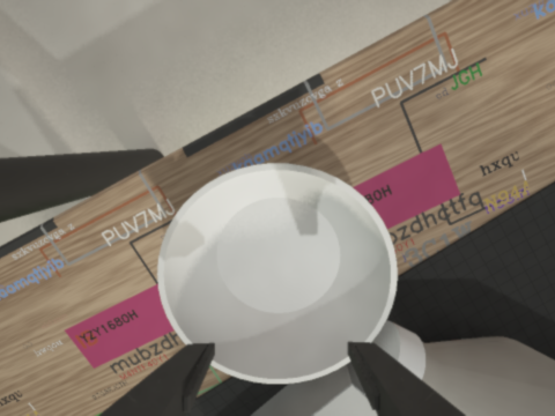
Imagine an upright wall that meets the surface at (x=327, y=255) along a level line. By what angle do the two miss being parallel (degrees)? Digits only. 90
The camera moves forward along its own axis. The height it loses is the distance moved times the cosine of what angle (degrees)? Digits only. 13
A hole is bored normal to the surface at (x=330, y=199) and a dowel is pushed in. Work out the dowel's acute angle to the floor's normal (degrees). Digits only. 53
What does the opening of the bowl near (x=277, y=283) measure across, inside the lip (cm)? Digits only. 9.8
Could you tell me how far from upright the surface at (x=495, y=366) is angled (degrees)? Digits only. 17
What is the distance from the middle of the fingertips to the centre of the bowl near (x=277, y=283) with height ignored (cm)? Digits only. 1.3
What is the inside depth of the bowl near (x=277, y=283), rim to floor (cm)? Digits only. 2.8
